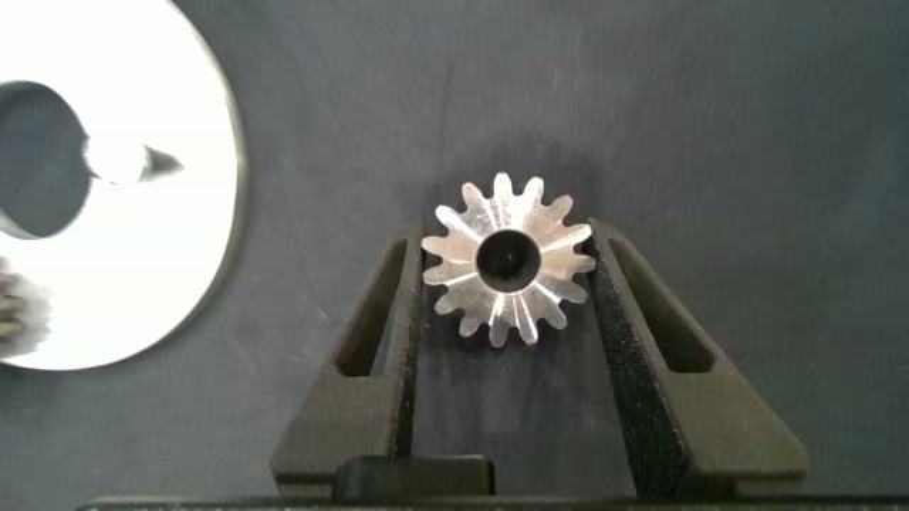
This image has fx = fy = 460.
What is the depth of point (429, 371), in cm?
15.1
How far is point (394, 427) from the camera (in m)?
0.068
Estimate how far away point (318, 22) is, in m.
0.140
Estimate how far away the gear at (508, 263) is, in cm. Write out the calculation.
True size ≈ 3.8 cm
Endpoints: (497, 175), (516, 327)
Size in the image = √((516 - 497)² + (327 - 175)²) = 153 px
Distance = focal length × true size / size in the image = 460 × 3.8 / 153 = 11.4 cm
